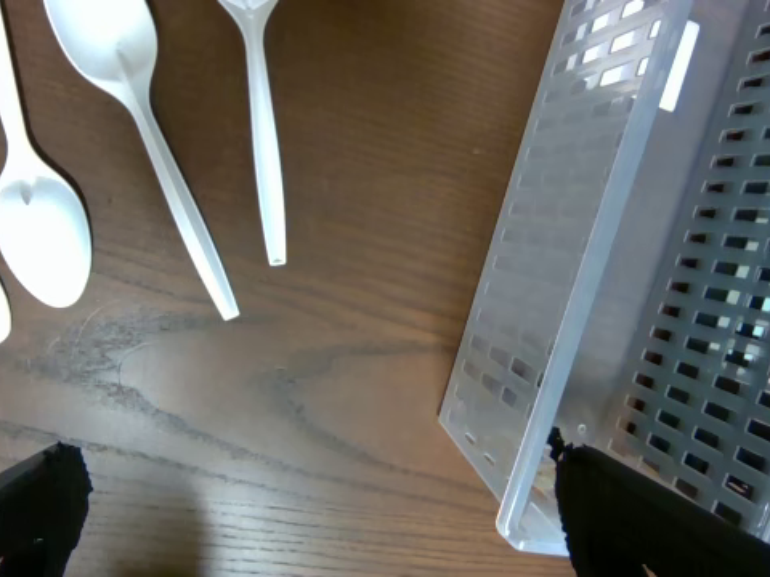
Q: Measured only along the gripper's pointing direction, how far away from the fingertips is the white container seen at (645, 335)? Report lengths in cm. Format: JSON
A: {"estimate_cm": 17.8}
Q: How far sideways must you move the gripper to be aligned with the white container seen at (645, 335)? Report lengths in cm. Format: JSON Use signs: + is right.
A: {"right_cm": 18.4}
